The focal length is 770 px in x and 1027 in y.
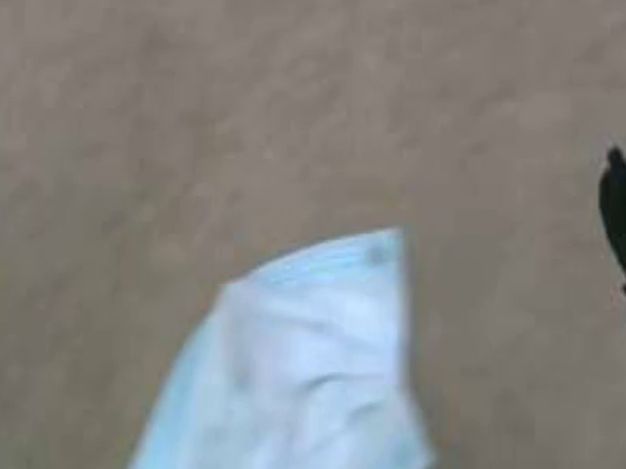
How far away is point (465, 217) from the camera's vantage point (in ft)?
1.03

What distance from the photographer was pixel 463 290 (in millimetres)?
302

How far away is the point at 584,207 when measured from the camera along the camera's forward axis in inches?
11.96

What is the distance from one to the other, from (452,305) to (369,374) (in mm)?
44

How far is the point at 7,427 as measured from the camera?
0.32 m

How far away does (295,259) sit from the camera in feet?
1.00

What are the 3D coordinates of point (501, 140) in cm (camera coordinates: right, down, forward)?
(7.6, -2.9, 32.2)

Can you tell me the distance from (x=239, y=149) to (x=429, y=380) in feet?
0.39

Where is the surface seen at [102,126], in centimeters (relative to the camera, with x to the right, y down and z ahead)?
(-10.5, -4.0, 37.2)

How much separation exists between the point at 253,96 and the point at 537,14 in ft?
0.42

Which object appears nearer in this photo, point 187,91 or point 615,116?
point 615,116

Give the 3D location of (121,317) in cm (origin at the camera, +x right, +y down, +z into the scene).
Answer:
(-8.4, 2.7, 33.0)

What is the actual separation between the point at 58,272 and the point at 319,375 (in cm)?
14.0

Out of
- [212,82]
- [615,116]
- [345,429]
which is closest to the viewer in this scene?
[345,429]

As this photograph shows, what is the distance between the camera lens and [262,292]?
29.8 cm

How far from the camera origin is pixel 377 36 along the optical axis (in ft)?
1.17

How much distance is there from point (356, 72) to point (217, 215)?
0.08 metres

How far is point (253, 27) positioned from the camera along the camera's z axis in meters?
0.37

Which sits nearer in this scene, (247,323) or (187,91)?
(247,323)

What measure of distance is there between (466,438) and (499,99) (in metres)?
0.11

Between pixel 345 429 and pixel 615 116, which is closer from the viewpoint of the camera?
pixel 345 429

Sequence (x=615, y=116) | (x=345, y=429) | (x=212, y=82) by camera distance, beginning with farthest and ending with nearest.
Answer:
(x=212, y=82)
(x=615, y=116)
(x=345, y=429)

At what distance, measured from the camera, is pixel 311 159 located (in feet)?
1.11
